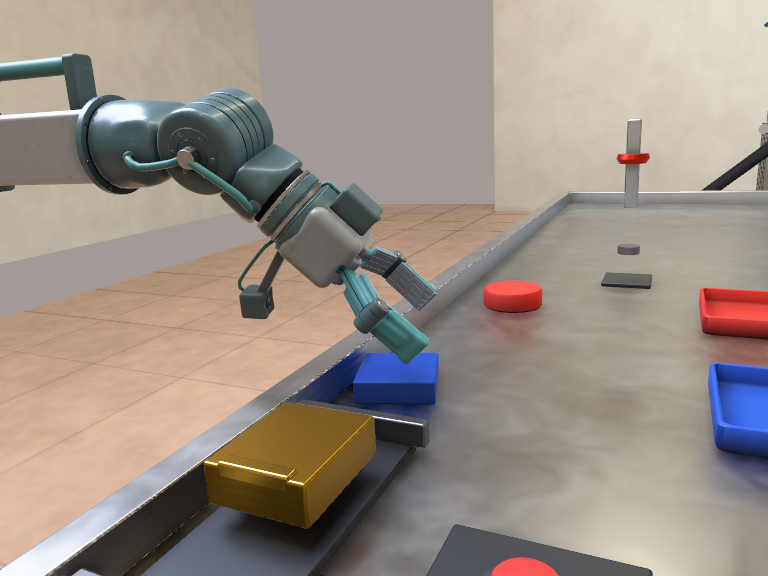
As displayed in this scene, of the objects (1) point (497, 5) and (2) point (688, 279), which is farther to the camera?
(1) point (497, 5)

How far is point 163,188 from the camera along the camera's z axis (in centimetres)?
794.8

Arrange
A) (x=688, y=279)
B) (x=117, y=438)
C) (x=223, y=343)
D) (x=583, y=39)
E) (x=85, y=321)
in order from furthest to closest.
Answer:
(x=583, y=39)
(x=85, y=321)
(x=223, y=343)
(x=117, y=438)
(x=688, y=279)

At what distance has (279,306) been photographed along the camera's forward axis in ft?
13.22

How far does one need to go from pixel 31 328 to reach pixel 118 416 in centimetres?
174.3

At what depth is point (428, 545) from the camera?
1.057 ft

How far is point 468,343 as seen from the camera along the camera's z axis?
61.7cm

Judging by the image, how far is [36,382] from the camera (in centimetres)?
294.8

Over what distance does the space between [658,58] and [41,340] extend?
6.55 metres

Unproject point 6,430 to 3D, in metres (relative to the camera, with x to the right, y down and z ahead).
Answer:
(-1.525, 0.576, 2.460)

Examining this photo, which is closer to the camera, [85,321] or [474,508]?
[474,508]

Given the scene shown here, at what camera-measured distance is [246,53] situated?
9303 mm

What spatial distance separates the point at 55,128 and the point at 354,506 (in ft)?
1.29

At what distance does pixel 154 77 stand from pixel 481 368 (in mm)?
8219

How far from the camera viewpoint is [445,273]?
30.98 inches

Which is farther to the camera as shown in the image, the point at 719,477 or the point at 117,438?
the point at 117,438

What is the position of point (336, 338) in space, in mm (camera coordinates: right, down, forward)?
(-261, 277, 3343)

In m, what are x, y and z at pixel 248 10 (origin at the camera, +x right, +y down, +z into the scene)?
(-2.066, -4.231, 9.286)

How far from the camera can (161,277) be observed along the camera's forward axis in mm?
5082

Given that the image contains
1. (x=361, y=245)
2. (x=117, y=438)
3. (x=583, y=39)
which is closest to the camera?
(x=361, y=245)

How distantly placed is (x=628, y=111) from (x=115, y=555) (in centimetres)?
755.7

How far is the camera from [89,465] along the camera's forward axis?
7.073 feet

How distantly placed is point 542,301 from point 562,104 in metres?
7.09
